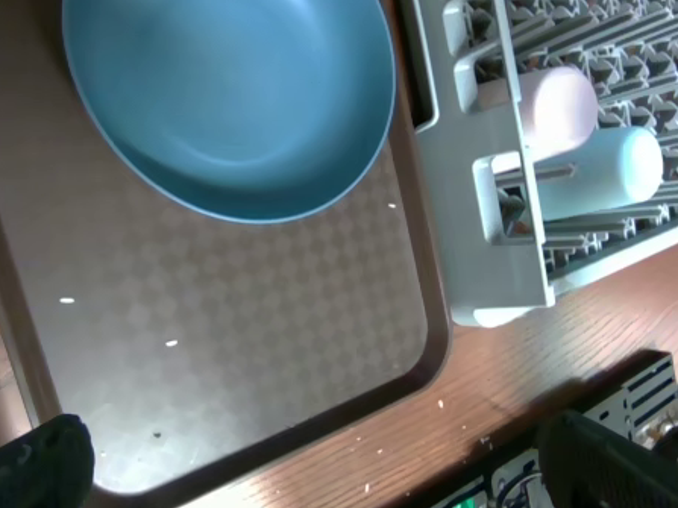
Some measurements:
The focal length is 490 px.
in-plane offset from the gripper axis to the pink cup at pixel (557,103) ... right by 16.4 cm; up by 2.5 cm
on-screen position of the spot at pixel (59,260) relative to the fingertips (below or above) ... above
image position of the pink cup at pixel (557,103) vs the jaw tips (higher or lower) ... higher
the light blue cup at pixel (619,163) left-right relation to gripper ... right
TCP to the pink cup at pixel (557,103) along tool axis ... 27.0 cm
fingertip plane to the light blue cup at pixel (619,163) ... 27.8 cm
